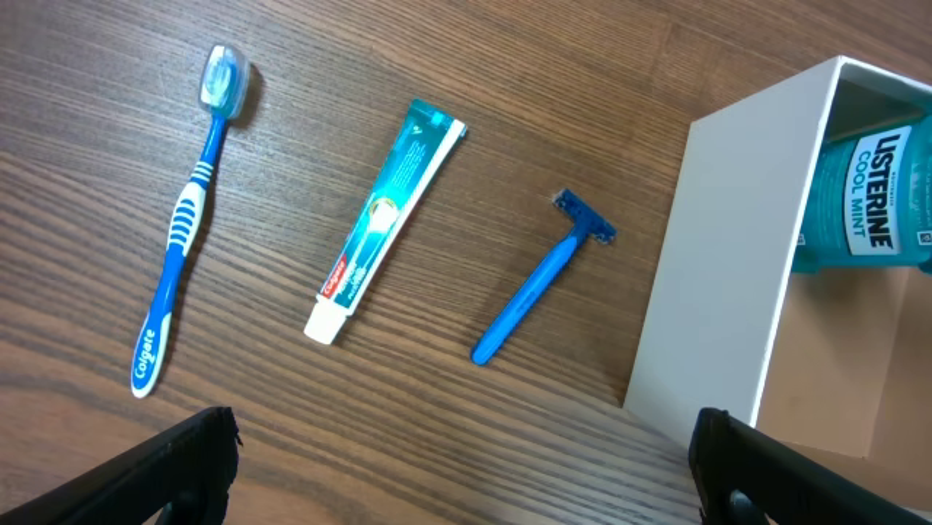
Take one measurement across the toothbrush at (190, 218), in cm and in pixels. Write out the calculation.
Physical size ≈ 18.4 cm
Edges: (148, 393), (232, 46)
Size in pixels = √((232 - 148)² + (393 - 46)²) = 357 px
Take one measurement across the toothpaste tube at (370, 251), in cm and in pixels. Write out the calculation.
Physical size ≈ 14.1 cm
Edges: (325, 343), (440, 112)
Size in pixels = √((440 - 325)² + (343 - 112)²) = 258 px
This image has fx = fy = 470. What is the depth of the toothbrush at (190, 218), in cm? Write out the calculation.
Distance = focal length · physical size / size in pixels = 470 · 18.4 / 357 = 24.2 cm
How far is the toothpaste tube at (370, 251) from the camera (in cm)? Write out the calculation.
Distance = focal length · physical size / size in pixels = 470 · 14.1 / 258 = 25.7 cm
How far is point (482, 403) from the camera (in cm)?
27.6
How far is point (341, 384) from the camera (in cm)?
26.5
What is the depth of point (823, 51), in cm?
30.9
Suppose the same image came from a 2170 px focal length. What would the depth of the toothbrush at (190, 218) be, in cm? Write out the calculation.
Distance = focal length · physical size / size in pixels = 2170 · 18.4 / 357 = 111.8 cm
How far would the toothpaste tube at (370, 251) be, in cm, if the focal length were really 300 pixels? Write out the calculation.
Distance = focal length · physical size / size in pixels = 300 · 14.1 / 258 = 16.4 cm
